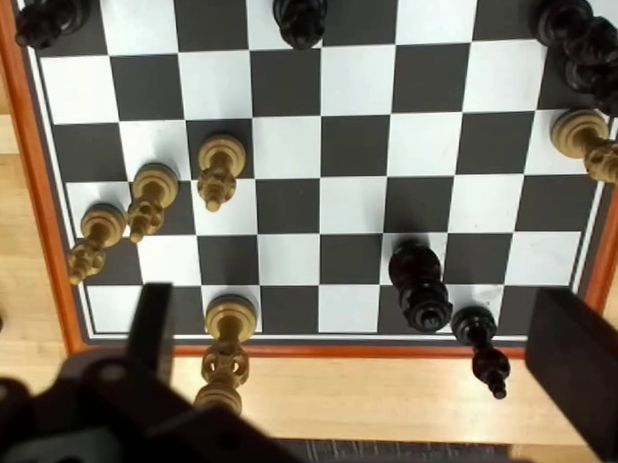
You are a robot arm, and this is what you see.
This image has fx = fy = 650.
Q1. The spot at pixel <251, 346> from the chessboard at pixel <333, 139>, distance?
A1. Straight line: 17.0 centimeters.

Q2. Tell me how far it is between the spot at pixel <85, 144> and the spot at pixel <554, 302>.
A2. Just about 30.8 centimeters.

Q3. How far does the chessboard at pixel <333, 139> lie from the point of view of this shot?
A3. Close to 39.0 centimeters.

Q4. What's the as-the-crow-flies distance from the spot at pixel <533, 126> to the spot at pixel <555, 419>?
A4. roughly 26.4 centimeters

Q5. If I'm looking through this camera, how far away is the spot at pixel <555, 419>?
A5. Its depth is about 53.8 centimeters.

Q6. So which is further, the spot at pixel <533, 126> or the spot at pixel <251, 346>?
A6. The spot at pixel <251, 346> is deeper.

